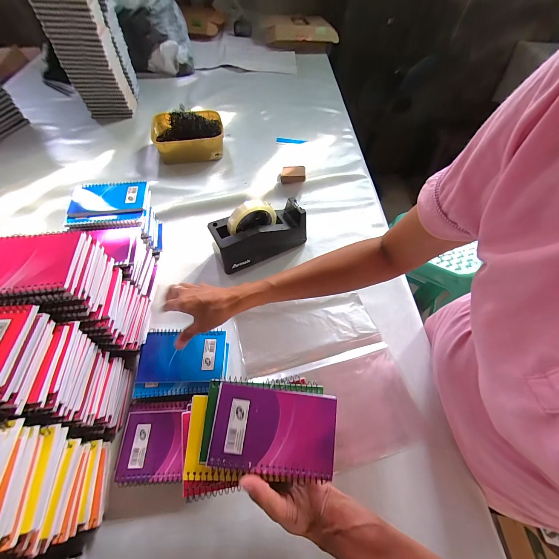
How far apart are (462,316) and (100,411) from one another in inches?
20.80

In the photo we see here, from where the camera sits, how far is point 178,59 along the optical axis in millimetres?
1032

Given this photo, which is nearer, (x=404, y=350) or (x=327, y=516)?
(x=327, y=516)

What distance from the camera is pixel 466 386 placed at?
1.121ft

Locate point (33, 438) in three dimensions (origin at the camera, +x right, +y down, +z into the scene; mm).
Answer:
(-237, 153, 247)

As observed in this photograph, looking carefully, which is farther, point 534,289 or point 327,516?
point 327,516

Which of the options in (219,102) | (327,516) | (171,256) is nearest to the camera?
(327,516)

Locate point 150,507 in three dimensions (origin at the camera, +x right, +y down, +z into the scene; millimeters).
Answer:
(-172, 304, 342)

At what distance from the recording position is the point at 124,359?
0.412 meters

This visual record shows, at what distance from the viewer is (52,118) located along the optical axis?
852mm

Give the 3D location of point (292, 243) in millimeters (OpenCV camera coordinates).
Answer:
(29, -81, 573)

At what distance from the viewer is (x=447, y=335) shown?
0.389m

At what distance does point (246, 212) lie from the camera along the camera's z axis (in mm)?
480

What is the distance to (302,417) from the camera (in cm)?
28.2

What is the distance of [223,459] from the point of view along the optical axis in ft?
0.861

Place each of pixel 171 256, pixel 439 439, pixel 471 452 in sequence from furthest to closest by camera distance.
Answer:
pixel 171 256
pixel 439 439
pixel 471 452

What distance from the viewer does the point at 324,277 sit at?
351 millimetres

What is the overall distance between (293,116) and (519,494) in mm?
1081

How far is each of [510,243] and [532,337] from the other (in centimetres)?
7.3

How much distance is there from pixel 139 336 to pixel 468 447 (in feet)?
1.691

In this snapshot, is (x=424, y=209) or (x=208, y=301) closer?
(x=424, y=209)

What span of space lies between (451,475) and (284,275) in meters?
0.382

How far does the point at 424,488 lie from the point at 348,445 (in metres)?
0.112
